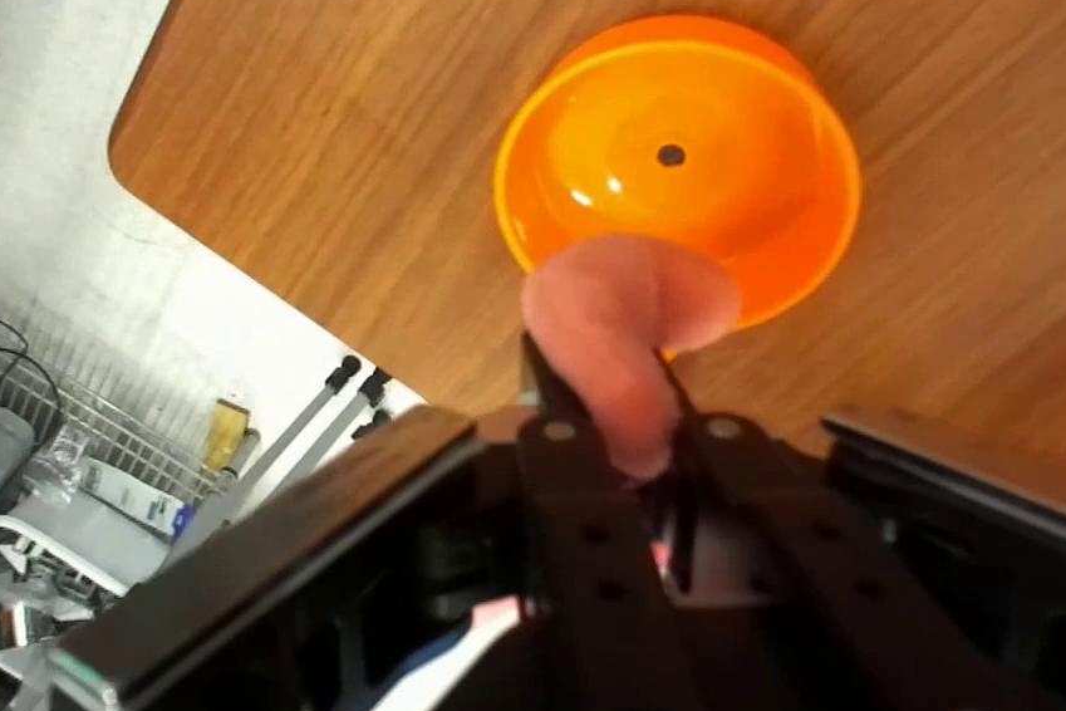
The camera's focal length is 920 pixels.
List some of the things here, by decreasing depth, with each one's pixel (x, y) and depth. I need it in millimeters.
yellow sponge: [230, 421]; 1318 mm
orange bowl: [707, 136]; 248 mm

